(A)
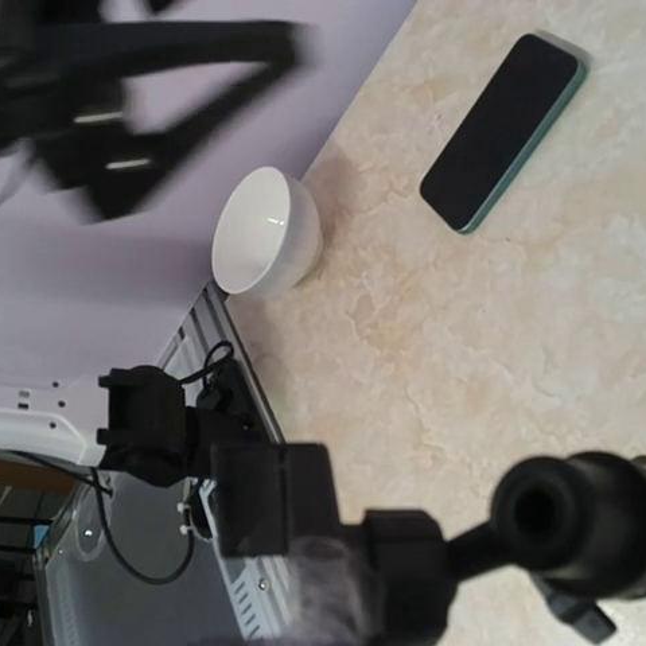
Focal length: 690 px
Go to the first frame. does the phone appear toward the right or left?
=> right
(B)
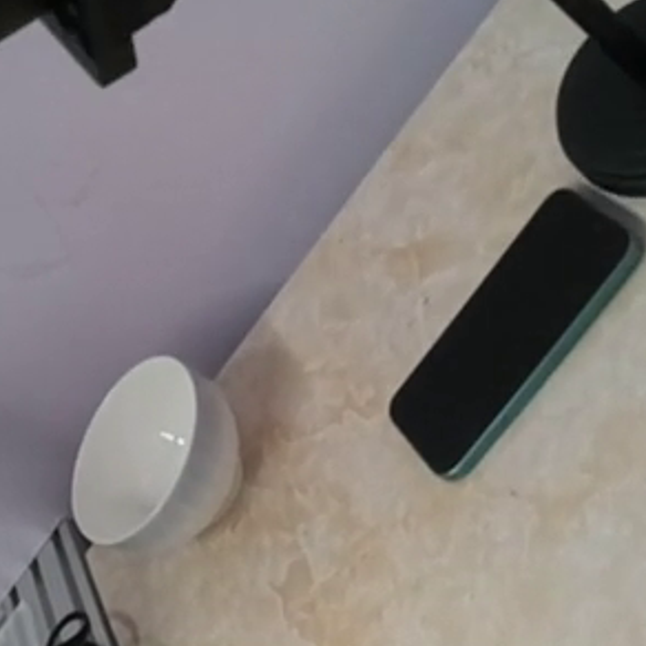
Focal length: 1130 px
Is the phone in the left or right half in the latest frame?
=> right
